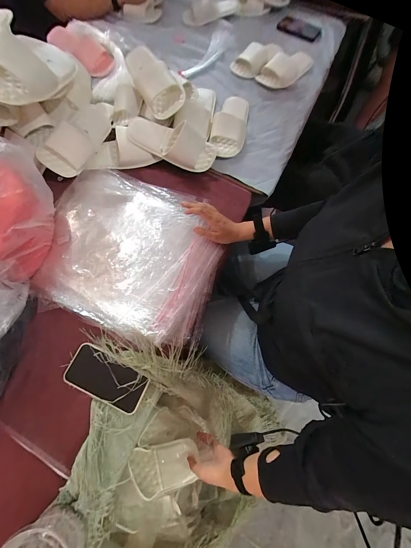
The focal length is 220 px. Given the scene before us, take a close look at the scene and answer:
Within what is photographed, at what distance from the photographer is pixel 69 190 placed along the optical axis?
567 mm

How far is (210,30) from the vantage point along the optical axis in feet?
2.54

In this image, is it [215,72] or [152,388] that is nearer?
[152,388]

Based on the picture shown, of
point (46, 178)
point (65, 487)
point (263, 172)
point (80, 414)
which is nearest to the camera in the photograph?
point (65, 487)

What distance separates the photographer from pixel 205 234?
0.53m

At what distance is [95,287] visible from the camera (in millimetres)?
479

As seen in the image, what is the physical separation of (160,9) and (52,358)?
3.936 feet

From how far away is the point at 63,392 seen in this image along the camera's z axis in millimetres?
456

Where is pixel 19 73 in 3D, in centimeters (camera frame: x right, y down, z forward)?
(-39.0, -42.0, 45.5)

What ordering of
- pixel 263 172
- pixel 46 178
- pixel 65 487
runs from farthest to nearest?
pixel 263 172 → pixel 46 178 → pixel 65 487

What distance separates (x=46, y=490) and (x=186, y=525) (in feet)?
1.10

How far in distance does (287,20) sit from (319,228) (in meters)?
0.99

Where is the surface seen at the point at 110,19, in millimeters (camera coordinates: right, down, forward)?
(-331, -888, 759)

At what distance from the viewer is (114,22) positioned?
29.36 inches

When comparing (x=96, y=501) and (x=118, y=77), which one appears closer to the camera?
(x=96, y=501)

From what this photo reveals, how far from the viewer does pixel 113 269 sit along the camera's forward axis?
500mm

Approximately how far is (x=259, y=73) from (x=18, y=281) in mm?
901

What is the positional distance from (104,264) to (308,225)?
1.412 ft

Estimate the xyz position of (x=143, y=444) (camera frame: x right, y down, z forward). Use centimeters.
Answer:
(-15.9, 43.7, 55.7)

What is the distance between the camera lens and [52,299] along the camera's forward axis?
0.48 m

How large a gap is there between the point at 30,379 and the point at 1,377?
0.06 metres

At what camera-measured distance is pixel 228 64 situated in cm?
73.7

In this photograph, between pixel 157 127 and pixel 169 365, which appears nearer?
pixel 169 365
